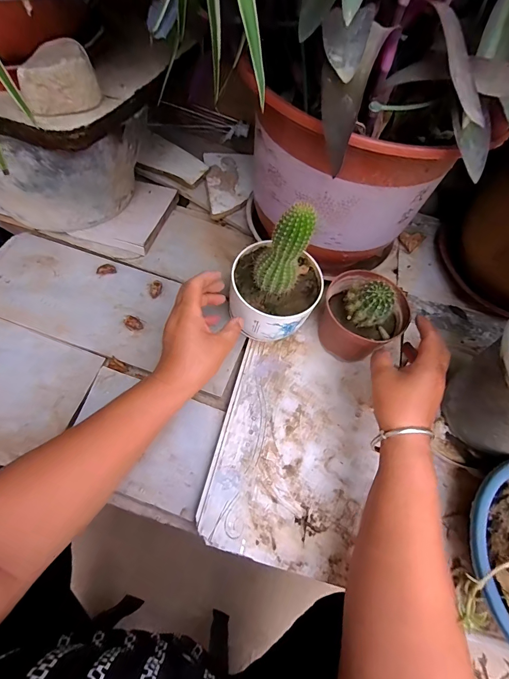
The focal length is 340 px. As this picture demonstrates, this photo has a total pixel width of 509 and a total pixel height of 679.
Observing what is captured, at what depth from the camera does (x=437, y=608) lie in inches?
9.94

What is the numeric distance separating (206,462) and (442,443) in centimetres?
30.0

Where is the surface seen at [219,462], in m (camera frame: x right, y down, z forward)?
(-0.040, 0.140, 0.393)

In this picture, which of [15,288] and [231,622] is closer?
[15,288]

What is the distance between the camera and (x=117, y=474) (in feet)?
1.010

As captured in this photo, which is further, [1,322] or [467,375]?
[1,322]

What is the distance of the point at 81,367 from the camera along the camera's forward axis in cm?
44.4

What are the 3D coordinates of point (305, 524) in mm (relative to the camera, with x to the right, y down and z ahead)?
(55, 198, 371)

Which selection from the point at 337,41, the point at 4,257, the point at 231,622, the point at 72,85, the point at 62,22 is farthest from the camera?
the point at 231,622

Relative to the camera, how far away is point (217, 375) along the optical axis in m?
0.439

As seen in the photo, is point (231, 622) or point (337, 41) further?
point (231, 622)

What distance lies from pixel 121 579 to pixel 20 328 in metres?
0.528

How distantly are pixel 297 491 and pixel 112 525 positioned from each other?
19.98 inches

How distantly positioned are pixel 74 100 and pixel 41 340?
0.285m

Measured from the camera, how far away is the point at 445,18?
0.821ft

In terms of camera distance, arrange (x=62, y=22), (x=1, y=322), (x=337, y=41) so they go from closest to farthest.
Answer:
(x=337, y=41)
(x=62, y=22)
(x=1, y=322)

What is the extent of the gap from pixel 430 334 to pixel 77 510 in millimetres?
369

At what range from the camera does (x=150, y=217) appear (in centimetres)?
53.4

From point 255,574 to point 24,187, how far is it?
0.752 metres

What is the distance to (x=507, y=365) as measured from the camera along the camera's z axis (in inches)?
12.95

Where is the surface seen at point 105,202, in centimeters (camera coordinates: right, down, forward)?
(-21.1, -19.5, 48.6)

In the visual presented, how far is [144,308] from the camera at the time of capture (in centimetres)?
48.3

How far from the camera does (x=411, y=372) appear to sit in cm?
34.0
